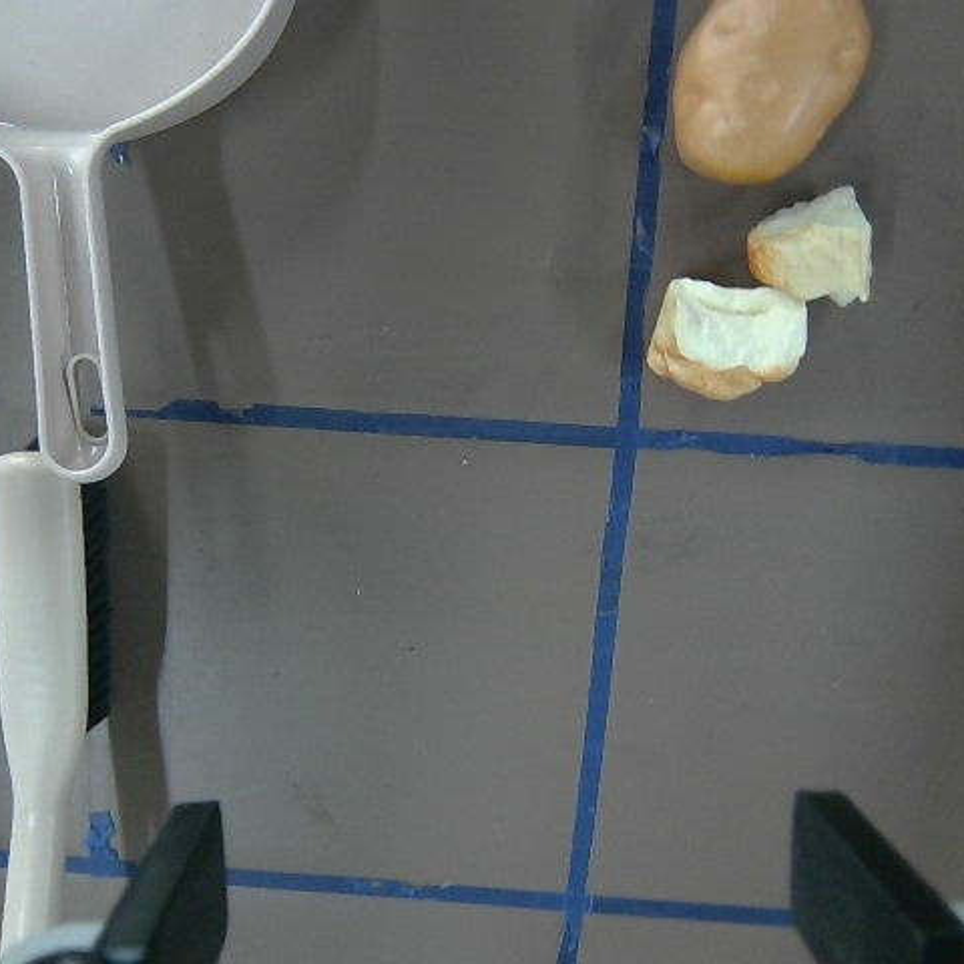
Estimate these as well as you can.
### Tell me the gap between the fingertips and the handle near (59, 179). Report lengths in cm. No need to be exact. Answer in JSON.
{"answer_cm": 29}

